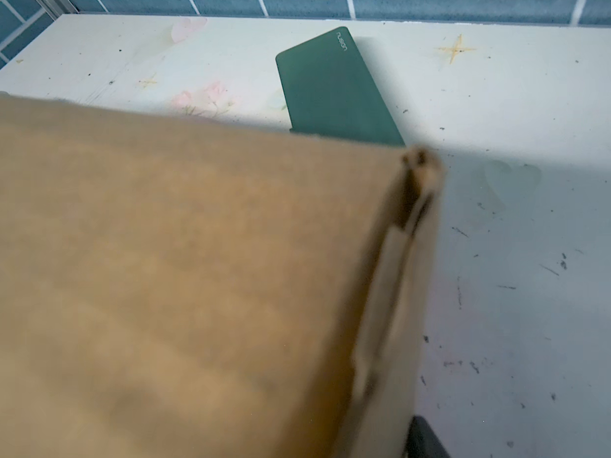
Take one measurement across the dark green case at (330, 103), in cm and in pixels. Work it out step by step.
Real span: about 6.8 cm
Edge pixels: (291, 122), (374, 84)
Span in the image = sqrt((374 - 291)^2 + (122 - 84)^2) = 91 px
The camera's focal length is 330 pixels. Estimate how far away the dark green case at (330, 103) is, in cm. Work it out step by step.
Distance from the camera = focal length * real span / span in the image = 330 * 6.8 / 91 = 24.7 cm
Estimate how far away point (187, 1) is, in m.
0.471
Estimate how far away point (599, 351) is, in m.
0.162
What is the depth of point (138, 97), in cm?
37.3
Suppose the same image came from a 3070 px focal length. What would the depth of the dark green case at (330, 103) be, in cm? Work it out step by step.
Distance from the camera = focal length * real span / span in the image = 3070 * 6.8 / 91 = 229.4 cm
